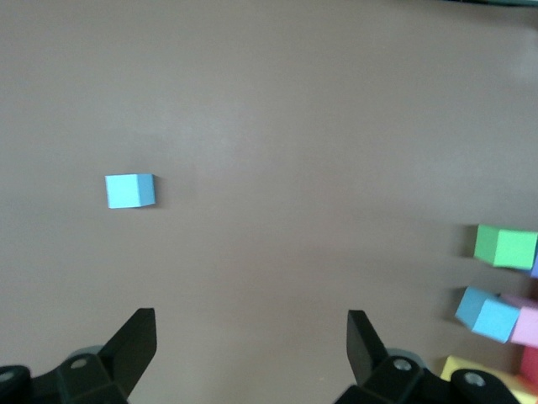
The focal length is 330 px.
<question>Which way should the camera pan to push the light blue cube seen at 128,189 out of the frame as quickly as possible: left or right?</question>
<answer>Right</answer>
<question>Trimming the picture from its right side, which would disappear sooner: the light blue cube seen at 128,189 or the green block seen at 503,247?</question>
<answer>The green block</answer>
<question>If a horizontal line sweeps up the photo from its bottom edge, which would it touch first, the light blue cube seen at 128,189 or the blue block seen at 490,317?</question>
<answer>The blue block</answer>
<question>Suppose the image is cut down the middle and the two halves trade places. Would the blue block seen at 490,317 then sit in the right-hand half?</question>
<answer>No</answer>
